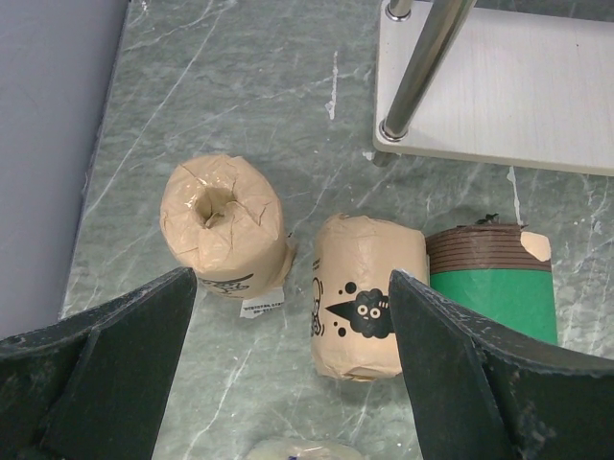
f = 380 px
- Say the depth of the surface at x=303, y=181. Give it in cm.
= 44.3
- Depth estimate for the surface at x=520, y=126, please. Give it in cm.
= 40.2
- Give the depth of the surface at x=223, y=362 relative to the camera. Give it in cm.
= 38.3
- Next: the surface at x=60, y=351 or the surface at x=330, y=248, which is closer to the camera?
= surface at x=60, y=351
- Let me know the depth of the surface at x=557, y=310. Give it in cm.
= 41.2
